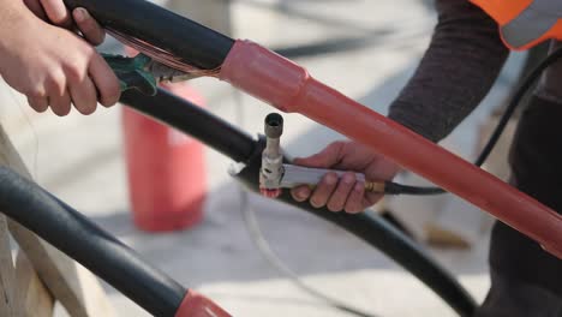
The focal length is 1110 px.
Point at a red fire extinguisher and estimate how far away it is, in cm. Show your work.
Location: (163, 171)
Edges: (162, 85), (169, 229)
Apparent span = √((169 - 162)² + (229 - 85)²) = 144 px
Physical span ≈ 29.0 cm
Distance = focal length × physical span / apparent span = 1110 × 29.0 / 144 = 223.5 cm
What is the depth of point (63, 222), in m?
1.098
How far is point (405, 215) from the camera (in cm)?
221.8
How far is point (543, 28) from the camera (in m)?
1.175
